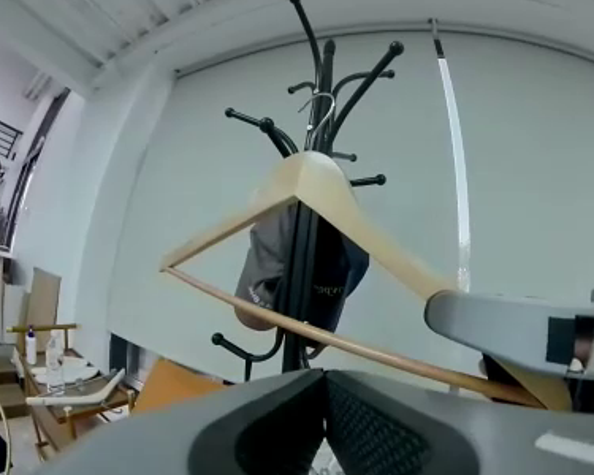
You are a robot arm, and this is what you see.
Compared with the point at column 449, row 307, is the point at column 178, row 347 farther from the camera? Write 1 for yes and 0 for no.
Answer:
1
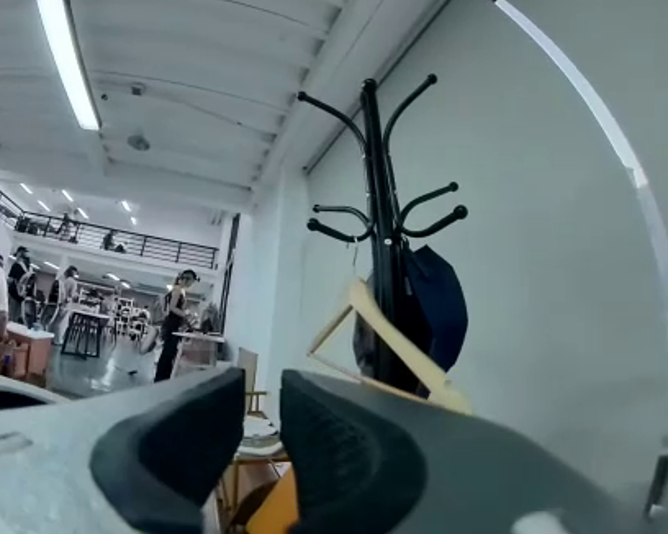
Compared with the point at column 130, row 352, is the point at column 108, row 125 farther from the camera? Write 1 for yes and 0 for no.
Answer:
0
